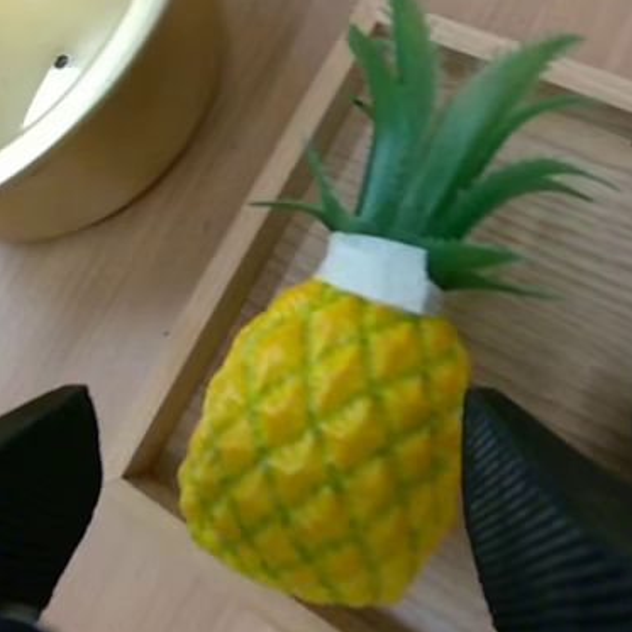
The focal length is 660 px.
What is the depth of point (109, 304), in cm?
21.4
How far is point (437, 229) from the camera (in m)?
0.140
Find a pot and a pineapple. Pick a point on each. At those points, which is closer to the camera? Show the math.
Pot: pixel (16, 26), depth ≈ 24.6 cm
Pineapple: pixel (321, 471), depth ≈ 12.1 cm
Compare the depths: 12.1 < 24.6
Closer to the camera: pineapple
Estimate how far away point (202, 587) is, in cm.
18.2
